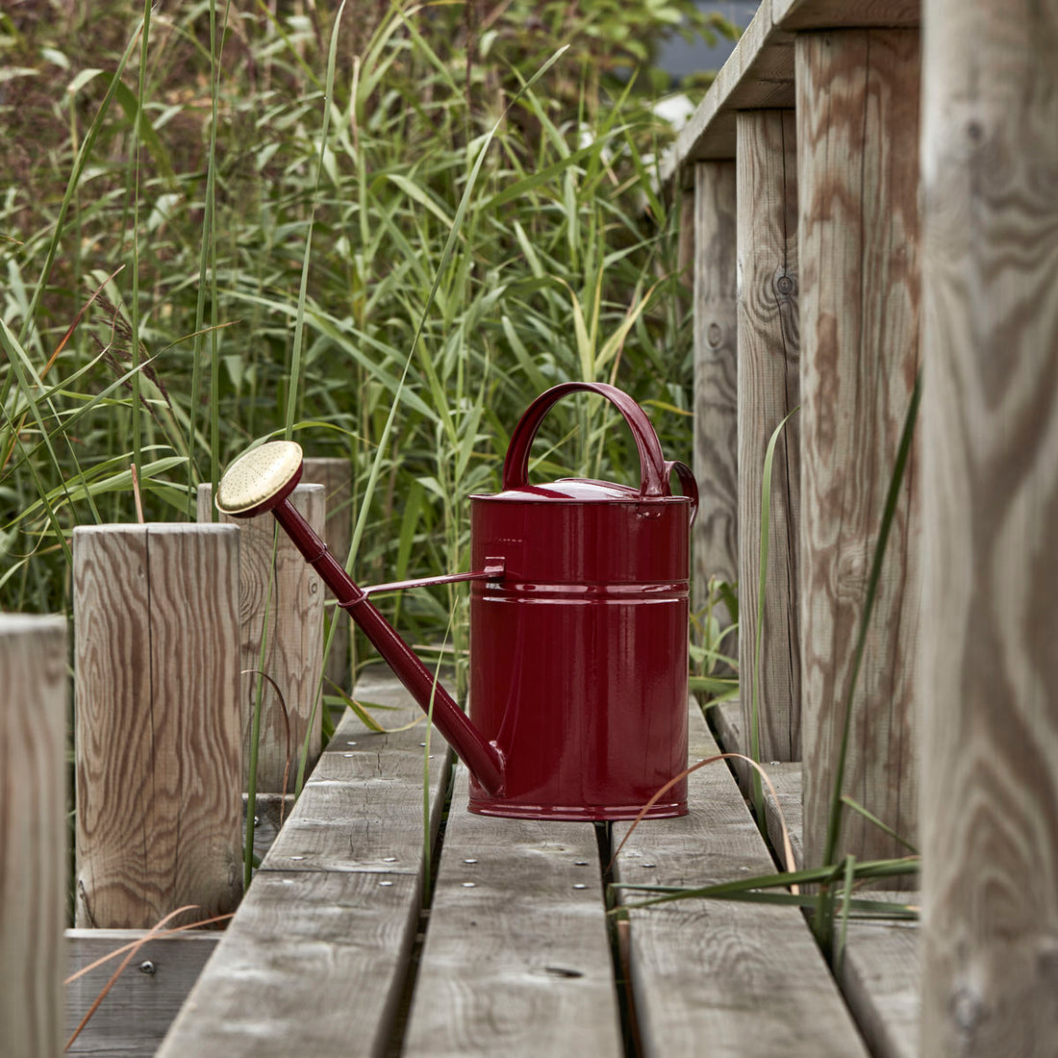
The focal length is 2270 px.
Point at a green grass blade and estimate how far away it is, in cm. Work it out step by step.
Location: (759, 617)
Edge pixels: (759, 817), (787, 414)
Size in pixels = sqrt((787 - 759)^2 + (817 - 414)^2) = 404 px
Physical size ≈ 36.6 cm
Depth = focal length * physical size / size in pixels = 2270 * 36.6 / 404 = 205.6 cm
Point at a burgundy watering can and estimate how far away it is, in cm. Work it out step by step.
Location: (542, 627)
Edge pixels: (289, 441), (683, 814)
Size in pixels = sqrt((683 - 289)^2 + (814 - 441)^2) = 543 px
Physical size ≈ 52.0 cm
Depth = focal length * physical size / size in pixels = 2270 * 52.0 / 543 = 217.4 cm
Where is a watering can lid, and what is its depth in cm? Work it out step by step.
Location: (575, 492)
Edge pixels: (476, 496), (679, 498)
Size in pixels = sqrt((679 - 476)^2 + (498 - 496)^2) = 203 px
Physical size ≈ 19.7 cm
Depth = focal length * physical size / size in pixels = 2270 * 19.7 / 203 = 220.3 cm
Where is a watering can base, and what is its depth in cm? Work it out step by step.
Location: (574, 811)
Edge pixels: (468, 806), (685, 813)
Size in pixels = sqrt((685 - 468)^2 + (813 - 806)^2) = 217 px
Physical size ≈ 20.8 cm
Depth = focal length * physical size / size in pixels = 2270 * 20.8 / 217 = 217.6 cm
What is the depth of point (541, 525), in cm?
217.7
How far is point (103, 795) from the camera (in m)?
1.994
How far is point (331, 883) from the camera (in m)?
1.971
